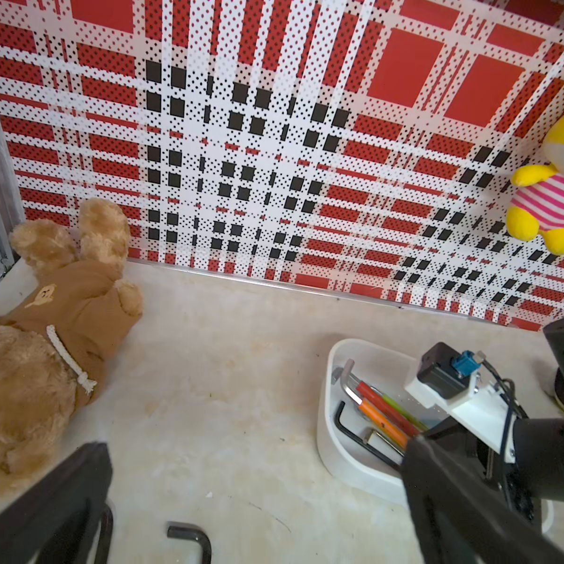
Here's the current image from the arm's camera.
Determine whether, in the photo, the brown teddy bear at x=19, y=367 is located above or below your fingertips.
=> The brown teddy bear at x=19, y=367 appears above the fingertips in the photo.
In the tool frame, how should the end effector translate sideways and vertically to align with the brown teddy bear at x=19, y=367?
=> You'd move 0.204m to the left and 0.101m down.
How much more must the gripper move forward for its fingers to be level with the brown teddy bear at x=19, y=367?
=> The brown teddy bear at x=19, y=367: 0.151m.
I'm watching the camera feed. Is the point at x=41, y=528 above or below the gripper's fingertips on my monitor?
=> In the photo, the point at x=41, y=528 is below the gripper's fingertips.
